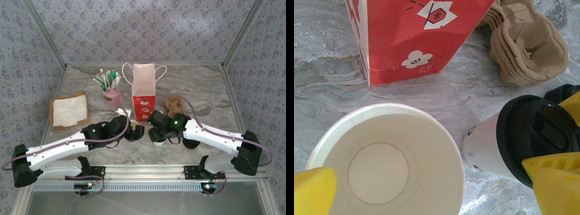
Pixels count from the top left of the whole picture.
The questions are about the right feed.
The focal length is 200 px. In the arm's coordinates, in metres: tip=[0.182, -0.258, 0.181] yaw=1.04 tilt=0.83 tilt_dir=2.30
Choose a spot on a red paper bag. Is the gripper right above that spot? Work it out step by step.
Red paper bag: at (414, 27)
Going straight down, the gripper lands at: (395, 175)
Gap right in the picture: about -0.004 m
Gap up in the picture: about 0.121 m
Picture right, in the arm's axes = (cos(yaw), sin(yaw)) = (cos(1.04), sin(1.04)) = (0.506, 0.862)
Picture up, in the arm's axes = (-sin(yaw), cos(yaw)) = (-0.862, 0.506)
Move = gap right * picture right + gap up * picture up = -0.004 * (0.506, 0.862) + 0.121 * (-0.862, 0.506) = (-0.106, 0.058) m
Target = tip + move = (0.182, -0.258) + (-0.106, 0.058) = (0.076, -0.200) m
Length of the move = sqrt((-0.106)^2 + 0.058^2) = 0.121 m
Lined up (within 0.02 m)? 0.121 >= 0.02, so no
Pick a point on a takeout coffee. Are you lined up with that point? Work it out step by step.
Takeout coffee: at (510, 144)
Going straight down, the gripper lands at: (395, 175)
Gap right in the picture: about 0.090 m
Gap up in the picture: about 0.027 m
Picture right, in the arm's axes = (cos(yaw), sin(yaw)) = (cos(1.04), sin(1.04)) = (0.506, 0.862)
Picture up, in the arm's axes = (-sin(yaw), cos(yaw)) = (-0.862, 0.506)
Move = gap right * picture right + gap up * picture up = 0.090 * (0.506, 0.862) + 0.027 * (-0.862, 0.506) = (0.022, 0.091) m
Target = tip + move = (0.182, -0.258) + (0.022, 0.091) = (0.204, -0.167) m
Length of the move = sqrt(0.022^2 + 0.091^2) = 0.094 m
Lined up (within 0.02 m)? 0.094 >= 0.02, so no
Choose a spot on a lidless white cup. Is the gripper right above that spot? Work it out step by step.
Lidless white cup: at (386, 169)
Going straight down, the gripper lands at: (395, 175)
Gap right in the picture: about -0.009 m
Gap up in the picture: about 0.005 m
Picture right, in the arm's axes = (cos(yaw), sin(yaw)) = (cos(1.04), sin(1.04)) = (0.506, 0.862)
Picture up, in the arm's axes = (-sin(yaw), cos(yaw)) = (-0.862, 0.506)
Move = gap right * picture right + gap up * picture up = -0.009 * (0.506, 0.862) + 0.005 * (-0.862, 0.506) = (-0.009, -0.005) m
Target = tip + move = (0.182, -0.258) + (-0.009, -0.005) = (0.173, -0.263) m
Length of the move = sqrt((-0.009)^2 + (-0.005)^2) = 0.010 m
Lined up (within 0.02 m)? 0.010 < 0.02, so yes
